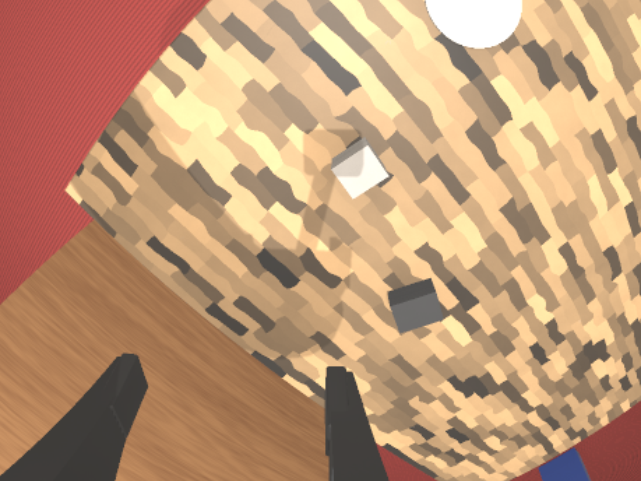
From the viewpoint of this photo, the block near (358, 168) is 32 cm away.
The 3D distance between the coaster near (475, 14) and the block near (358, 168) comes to 17 cm.
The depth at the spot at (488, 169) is 34 cm.
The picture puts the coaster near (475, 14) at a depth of 28 cm.
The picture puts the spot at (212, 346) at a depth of 80 cm.
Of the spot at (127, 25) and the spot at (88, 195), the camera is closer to the spot at (88, 195).
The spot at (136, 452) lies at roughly 50 cm from the camera.
